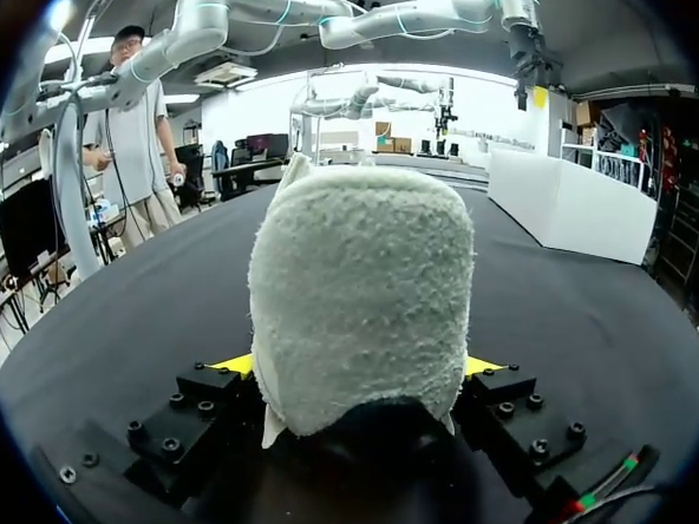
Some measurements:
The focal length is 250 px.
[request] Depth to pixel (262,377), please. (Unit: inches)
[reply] Approximately 2.7 inches.
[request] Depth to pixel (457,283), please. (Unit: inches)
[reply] Approximately 2.4 inches.
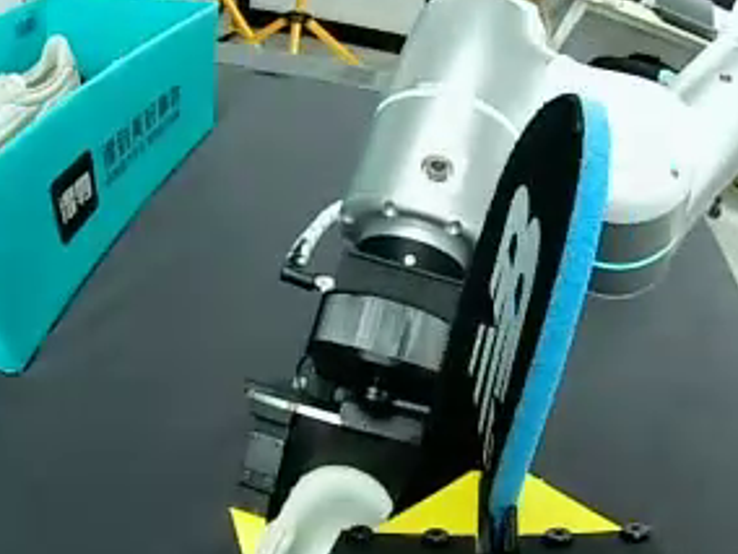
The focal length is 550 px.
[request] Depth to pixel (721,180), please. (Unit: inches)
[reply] Approximately 14.1 inches.
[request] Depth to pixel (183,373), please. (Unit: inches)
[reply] Approximately 15.3 inches.
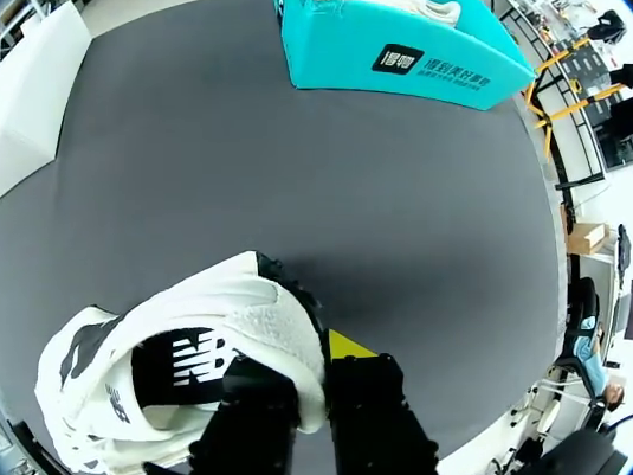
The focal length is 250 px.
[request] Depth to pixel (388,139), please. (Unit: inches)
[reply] Approximately 12.4 inches.
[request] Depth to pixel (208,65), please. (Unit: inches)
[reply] Approximately 10.6 inches.
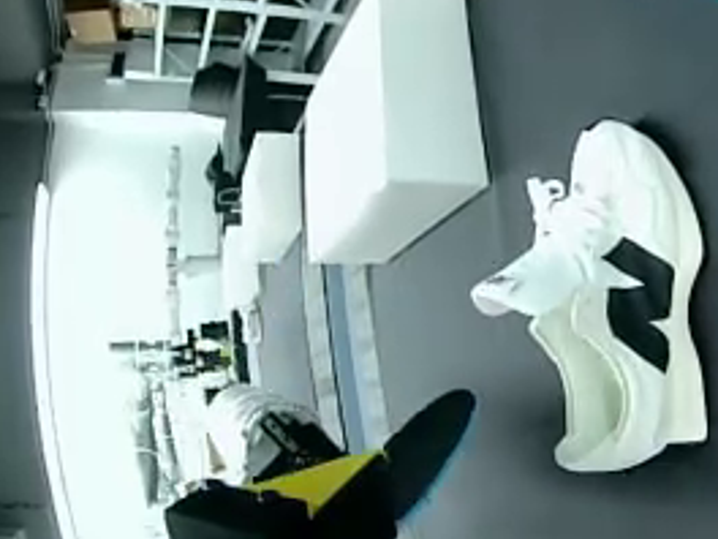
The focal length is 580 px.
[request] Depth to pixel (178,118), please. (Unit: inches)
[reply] Approximately 191.7 inches.
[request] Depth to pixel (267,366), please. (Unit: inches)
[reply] Approximately 96.2 inches.
